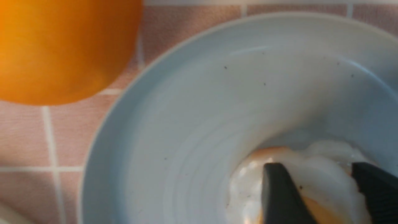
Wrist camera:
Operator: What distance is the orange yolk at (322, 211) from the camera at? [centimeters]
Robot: about 11.7 centimetres
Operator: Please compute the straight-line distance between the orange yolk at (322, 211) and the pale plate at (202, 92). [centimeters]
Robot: about 7.3 centimetres
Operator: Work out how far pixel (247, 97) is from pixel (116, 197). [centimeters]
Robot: about 8.4 centimetres
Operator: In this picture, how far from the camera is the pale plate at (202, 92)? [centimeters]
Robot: about 13.3 centimetres
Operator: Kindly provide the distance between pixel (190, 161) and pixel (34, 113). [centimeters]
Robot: about 8.1 centimetres
